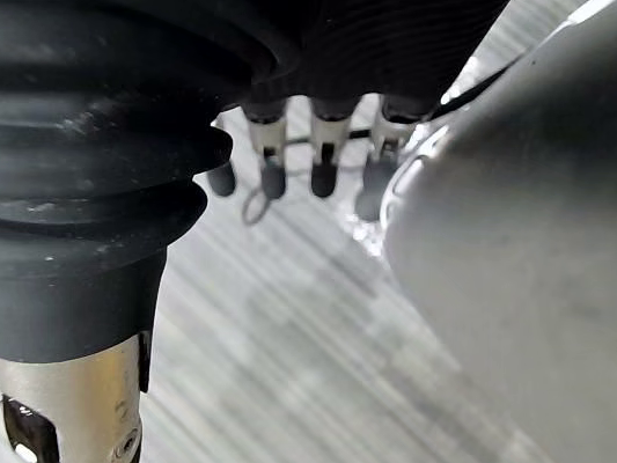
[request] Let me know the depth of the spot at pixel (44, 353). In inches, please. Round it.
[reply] Around 2 inches.
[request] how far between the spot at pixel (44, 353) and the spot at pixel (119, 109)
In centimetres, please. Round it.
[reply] 4 centimetres or so.
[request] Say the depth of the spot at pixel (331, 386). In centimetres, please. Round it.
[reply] That's 59 centimetres.
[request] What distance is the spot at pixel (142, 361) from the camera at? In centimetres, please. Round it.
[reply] The depth is 7 centimetres.
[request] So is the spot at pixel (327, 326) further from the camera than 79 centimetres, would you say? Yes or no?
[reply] no
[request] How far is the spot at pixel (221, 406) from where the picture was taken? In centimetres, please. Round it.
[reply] Close to 62 centimetres.
